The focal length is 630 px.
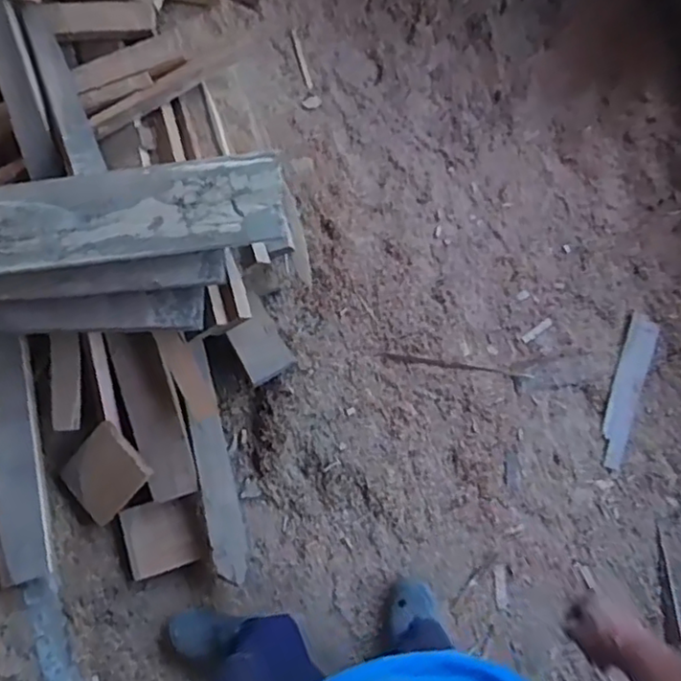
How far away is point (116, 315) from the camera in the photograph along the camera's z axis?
1.278 m

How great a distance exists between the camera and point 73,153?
133.7cm

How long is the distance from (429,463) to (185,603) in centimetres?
64.2

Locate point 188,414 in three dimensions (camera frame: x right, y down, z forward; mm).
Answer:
(-341, 165, 1410)

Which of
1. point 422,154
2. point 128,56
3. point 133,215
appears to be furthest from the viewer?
point 422,154

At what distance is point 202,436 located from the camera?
55.49 inches

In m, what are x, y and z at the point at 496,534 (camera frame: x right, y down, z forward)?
(0.356, 0.443, 1.429)

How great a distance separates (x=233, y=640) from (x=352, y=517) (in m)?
0.359

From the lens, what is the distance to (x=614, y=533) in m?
1.413

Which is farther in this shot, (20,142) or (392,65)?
(392,65)

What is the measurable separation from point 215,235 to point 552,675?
118.6 centimetres

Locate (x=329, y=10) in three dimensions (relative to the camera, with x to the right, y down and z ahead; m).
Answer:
(-0.027, -0.856, 1.630)

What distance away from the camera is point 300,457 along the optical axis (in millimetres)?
1451

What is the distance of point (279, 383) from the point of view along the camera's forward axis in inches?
56.48

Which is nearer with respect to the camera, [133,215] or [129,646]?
[133,215]

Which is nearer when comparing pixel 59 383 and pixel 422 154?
pixel 59 383

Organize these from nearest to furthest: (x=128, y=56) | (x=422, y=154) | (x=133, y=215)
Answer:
(x=133, y=215), (x=128, y=56), (x=422, y=154)

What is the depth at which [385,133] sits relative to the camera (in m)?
1.584

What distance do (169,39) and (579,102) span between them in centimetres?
101.9

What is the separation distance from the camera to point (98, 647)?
138.1 centimetres

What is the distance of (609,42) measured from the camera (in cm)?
164.3

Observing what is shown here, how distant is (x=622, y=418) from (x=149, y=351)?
1.086m

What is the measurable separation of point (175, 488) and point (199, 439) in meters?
0.116
